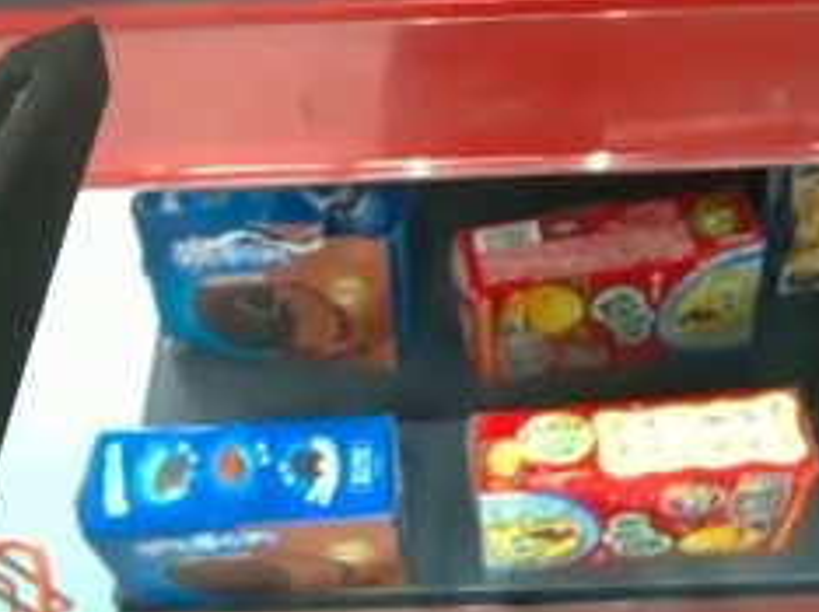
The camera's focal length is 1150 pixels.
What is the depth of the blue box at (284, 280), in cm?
61.6
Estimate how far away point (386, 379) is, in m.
0.616
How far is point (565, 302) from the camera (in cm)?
57.1
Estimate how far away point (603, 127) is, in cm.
23.9
